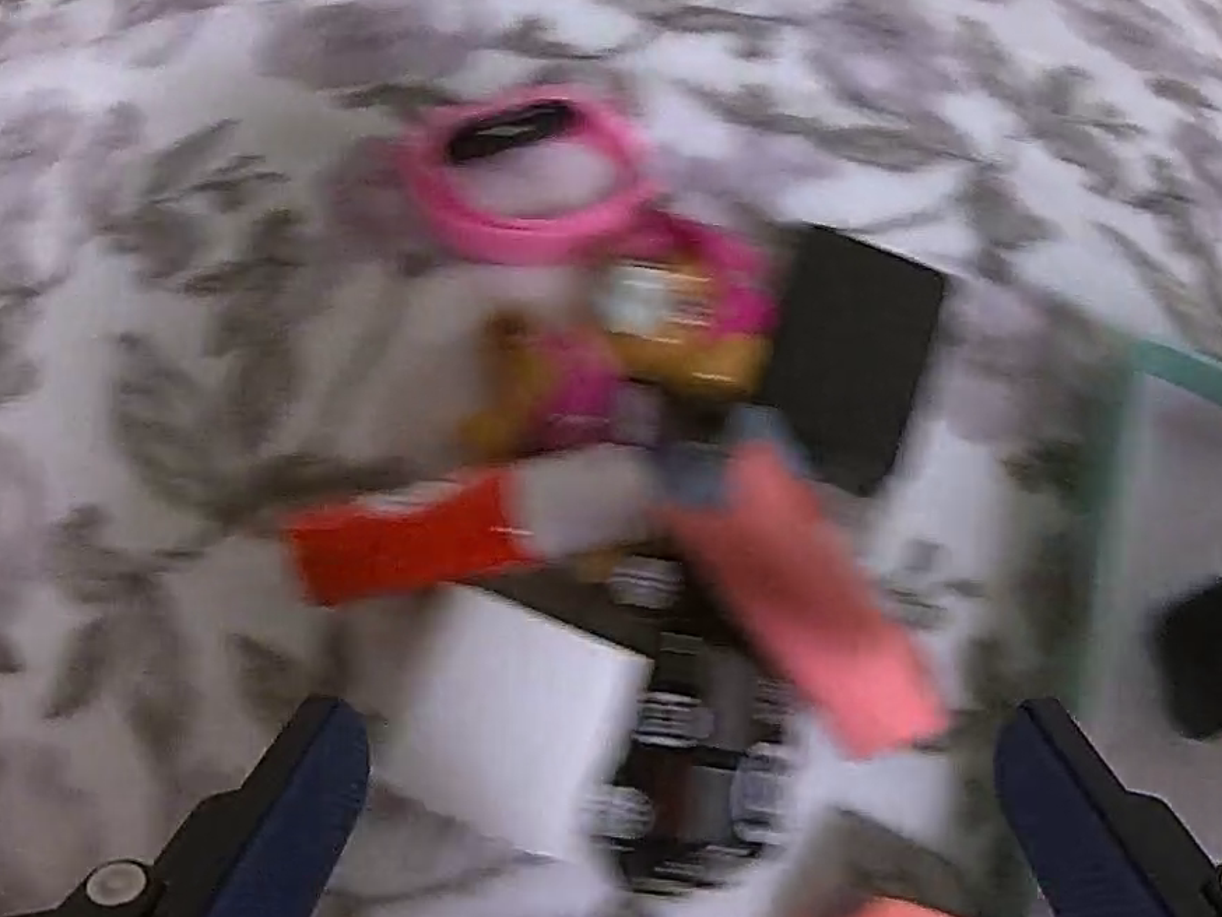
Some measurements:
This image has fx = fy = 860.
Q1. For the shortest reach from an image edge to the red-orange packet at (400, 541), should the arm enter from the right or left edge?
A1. Left.

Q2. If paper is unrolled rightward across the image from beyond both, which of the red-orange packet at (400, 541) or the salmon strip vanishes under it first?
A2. The red-orange packet.

